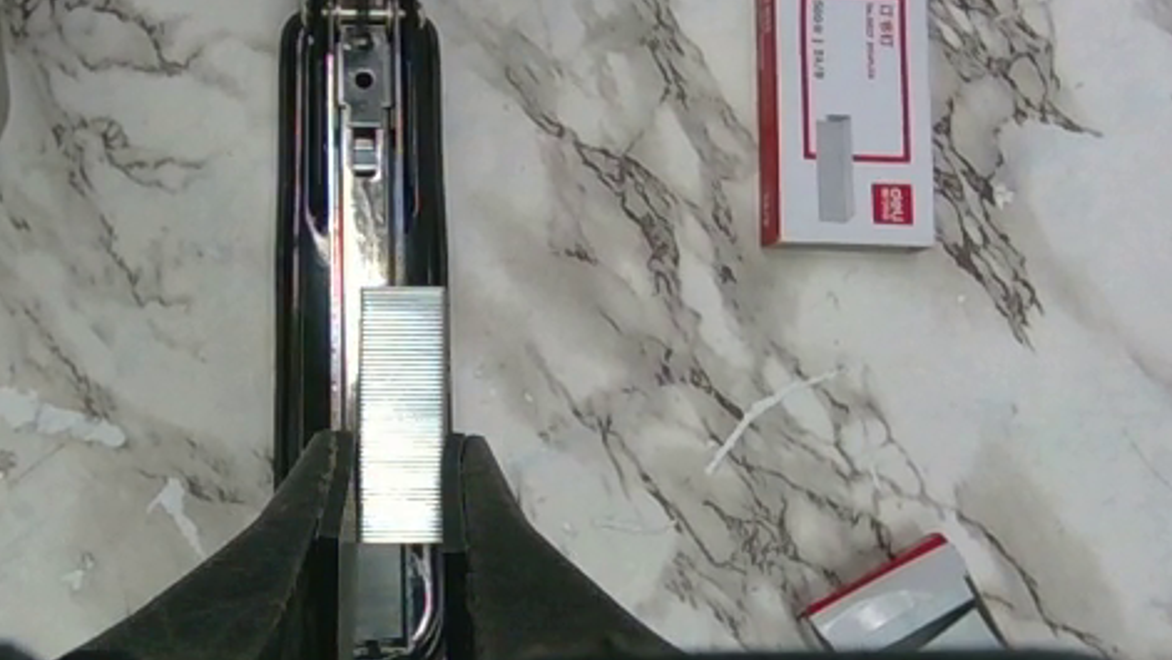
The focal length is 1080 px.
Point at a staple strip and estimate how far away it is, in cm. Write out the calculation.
Position in the image: (401, 377)
Edge pixels: (401, 287), (401, 544)
Size in the image = 544 - 287 = 257 px
Real size: about 3.7 cm
Depth = focal length * real size / size in the image = 1080 * 3.7 / 257 = 15.5 cm
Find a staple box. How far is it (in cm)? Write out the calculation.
Position in the image: (844, 108)
Edge pixels: (757, 109), (928, 105)
Size in the image = sqrt((928 - 757)^2 + (109 - 105)^2) = 171 px
Real size: about 4.1 cm
Depth = focal length * real size / size in the image = 1080 * 4.1 / 171 = 25.9 cm
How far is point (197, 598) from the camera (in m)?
0.09
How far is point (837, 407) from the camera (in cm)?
26.1
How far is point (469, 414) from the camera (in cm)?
25.3
